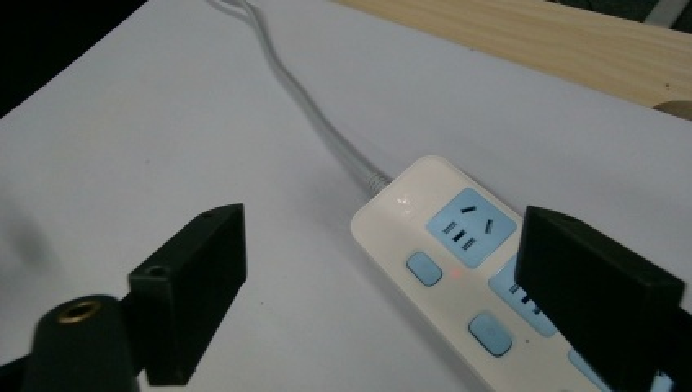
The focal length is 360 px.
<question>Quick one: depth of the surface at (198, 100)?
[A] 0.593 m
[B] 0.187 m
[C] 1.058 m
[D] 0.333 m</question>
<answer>D</answer>
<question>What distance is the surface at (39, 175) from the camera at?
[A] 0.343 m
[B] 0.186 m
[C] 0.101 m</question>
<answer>A</answer>
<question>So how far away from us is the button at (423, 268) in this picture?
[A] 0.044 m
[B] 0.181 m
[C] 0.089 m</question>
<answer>B</answer>
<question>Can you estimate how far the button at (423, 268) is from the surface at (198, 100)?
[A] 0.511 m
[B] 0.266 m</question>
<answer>B</answer>
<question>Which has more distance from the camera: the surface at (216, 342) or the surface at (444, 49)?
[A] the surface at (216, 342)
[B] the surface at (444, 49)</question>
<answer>B</answer>
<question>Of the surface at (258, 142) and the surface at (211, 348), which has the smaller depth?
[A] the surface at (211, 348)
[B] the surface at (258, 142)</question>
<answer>A</answer>
